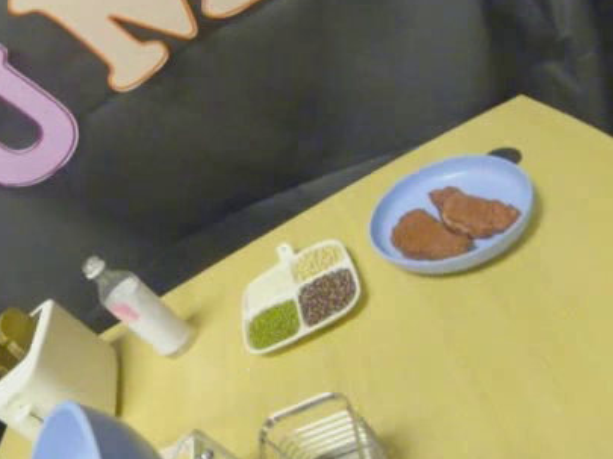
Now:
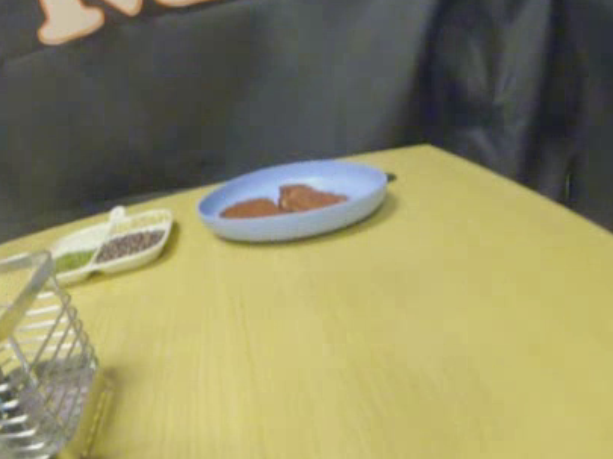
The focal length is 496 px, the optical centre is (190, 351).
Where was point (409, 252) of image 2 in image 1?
[574, 263]
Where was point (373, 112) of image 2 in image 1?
[461, 72]
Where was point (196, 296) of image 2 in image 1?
[414, 341]
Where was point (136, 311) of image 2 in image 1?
[372, 369]
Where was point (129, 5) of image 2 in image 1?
[185, 28]
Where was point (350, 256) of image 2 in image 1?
[531, 276]
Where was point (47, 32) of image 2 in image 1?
[117, 78]
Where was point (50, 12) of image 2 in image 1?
[109, 58]
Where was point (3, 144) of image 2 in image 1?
[120, 196]
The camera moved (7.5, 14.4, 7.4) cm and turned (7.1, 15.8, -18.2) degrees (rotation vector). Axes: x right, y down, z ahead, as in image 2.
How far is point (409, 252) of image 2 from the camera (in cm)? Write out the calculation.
Match in image 1: (574, 263)
Lens distortion: too large to triangulate
Depth by eye ≈ 36.0 cm
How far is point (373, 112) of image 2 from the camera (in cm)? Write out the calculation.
Match in image 1: (461, 72)
Lens distortion: too large to triangulate
Depth by eye ≈ 65.8 cm
